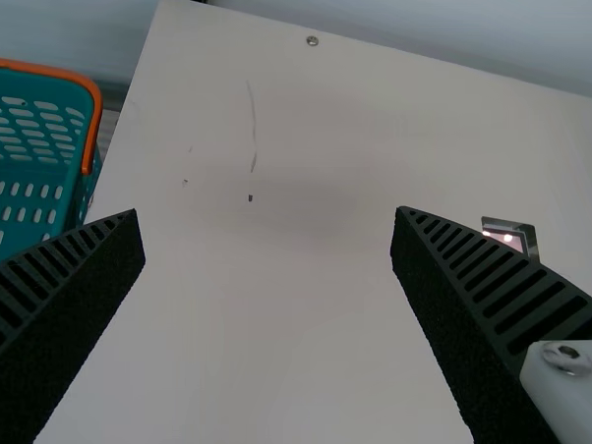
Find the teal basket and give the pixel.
<22, 194>
